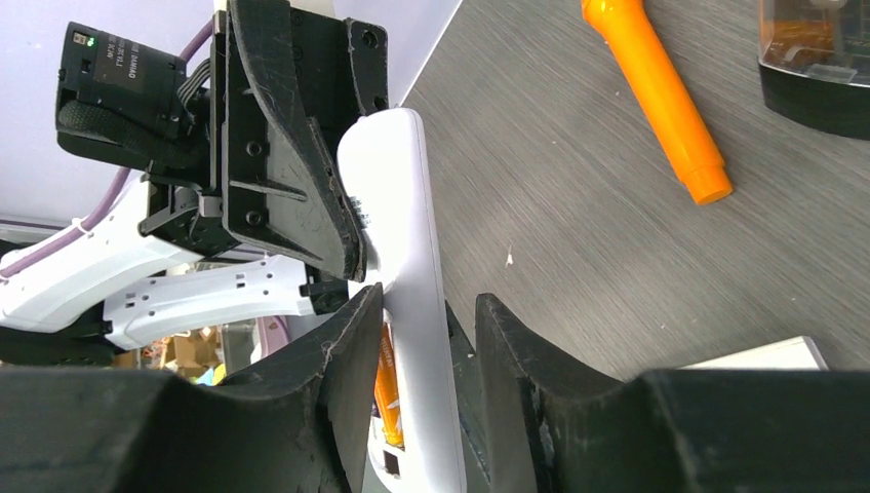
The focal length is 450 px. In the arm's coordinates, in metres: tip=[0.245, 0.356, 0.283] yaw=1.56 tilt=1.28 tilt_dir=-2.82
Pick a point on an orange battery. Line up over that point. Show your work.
Orange battery: at (391, 387)
Going straight down, the gripper lands at: (428, 298)
Error right in the picture ≈ -0.019 m
Error up in the picture ≈ -0.029 m
Picture right, in the arm's axes = (cos(yaw), sin(yaw)) = (cos(1.56), sin(1.56)) = (0.011, 1.000)
Picture up, in the arm's axes = (-sin(yaw), cos(yaw)) = (-1.000, 0.011)
Move = error right × picture right + error up × picture up = -0.019 × (0.011, 1.000) + (-0.029) × (-1.000, 0.011) = (0.029, -0.019) m
New position = tip + move = (0.245, 0.356) + (0.029, -0.019) = (0.274, 0.337) m
Length of the move = √(0.029² + (-0.019)²) = 0.035 m
Already lined up (within 0.02 m)? 0.035 ≥ 0.02, so no
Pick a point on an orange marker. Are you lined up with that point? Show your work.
Orange marker: at (686, 128)
Going straight down, the gripper lands at: (428, 298)
Error right in the picture ≈ 0.021 m
Error up in the picture ≈ 0.145 m
Picture right, in the arm's axes = (cos(yaw), sin(yaw)) = (cos(1.56), sin(1.56)) = (0.011, 1.000)
Picture up, in the arm's axes = (-sin(yaw), cos(yaw)) = (-1.000, 0.011)
Move = error right × picture right + error up × picture up = 0.021 × (0.011, 1.000) + 0.145 × (-1.000, 0.011) = (-0.145, 0.023) m
New position = tip + move = (0.245, 0.356) + (-0.145, 0.023) = (0.100, 0.379) m
Length of the move = √((-0.145)² + 0.023²) = 0.147 m
Lined up (within 0.02 m)? 0.147 ≥ 0.02, so no
